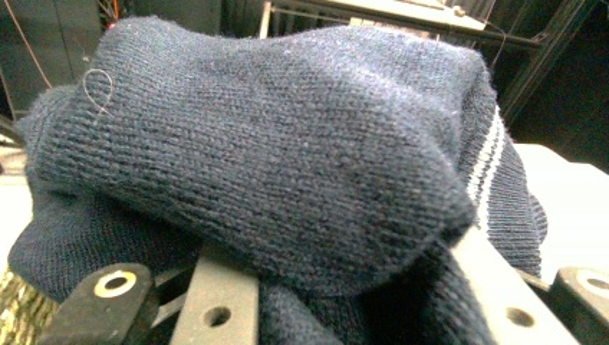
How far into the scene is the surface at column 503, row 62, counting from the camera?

1.326 m or so.

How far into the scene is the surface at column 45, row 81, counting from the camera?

1.137 m or so.

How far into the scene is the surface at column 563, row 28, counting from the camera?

1.204 m or so.

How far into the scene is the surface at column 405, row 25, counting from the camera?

1.191 m or so.

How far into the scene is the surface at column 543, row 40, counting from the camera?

1.271 m or so.

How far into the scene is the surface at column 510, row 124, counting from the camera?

1.442 m or so.

